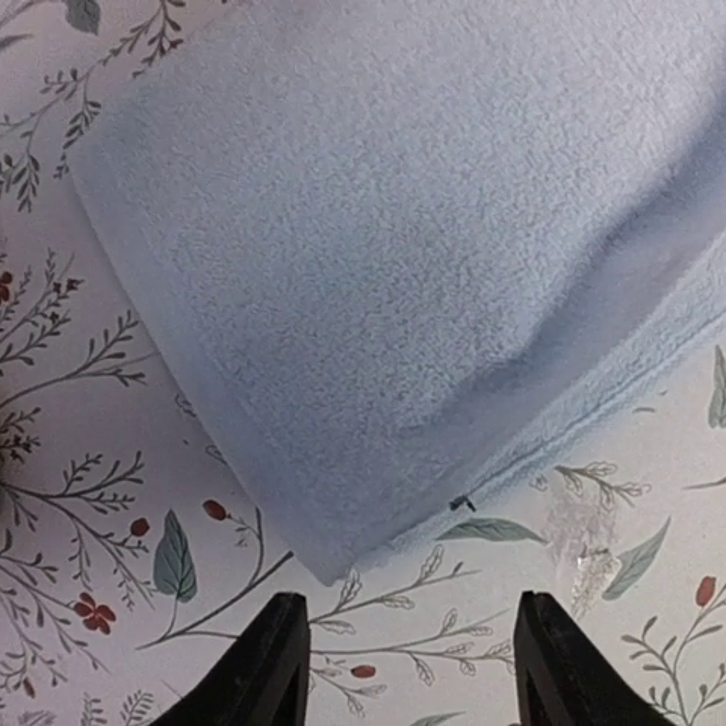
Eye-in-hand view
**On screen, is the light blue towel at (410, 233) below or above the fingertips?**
Above

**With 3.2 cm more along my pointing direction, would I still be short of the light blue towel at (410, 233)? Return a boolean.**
True

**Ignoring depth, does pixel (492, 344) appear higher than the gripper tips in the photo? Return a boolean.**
True

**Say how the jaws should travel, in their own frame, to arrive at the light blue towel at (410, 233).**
Left 0.1 cm / up 5.7 cm / forward 7.9 cm

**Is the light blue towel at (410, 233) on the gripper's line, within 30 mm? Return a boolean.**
False

